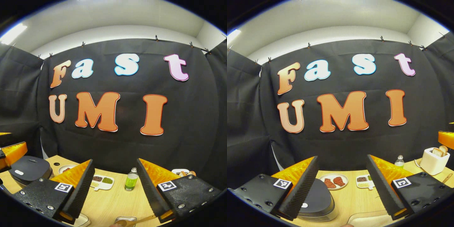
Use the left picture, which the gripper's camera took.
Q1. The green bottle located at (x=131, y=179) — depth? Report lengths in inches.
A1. 15.4

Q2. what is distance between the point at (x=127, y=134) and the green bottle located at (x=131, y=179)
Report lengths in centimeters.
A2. 34.5

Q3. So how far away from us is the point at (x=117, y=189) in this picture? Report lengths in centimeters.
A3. 42.1

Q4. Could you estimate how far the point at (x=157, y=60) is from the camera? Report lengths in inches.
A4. 25.3

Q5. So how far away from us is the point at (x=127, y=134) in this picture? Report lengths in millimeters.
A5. 663

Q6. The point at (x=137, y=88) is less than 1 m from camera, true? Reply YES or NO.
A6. YES.

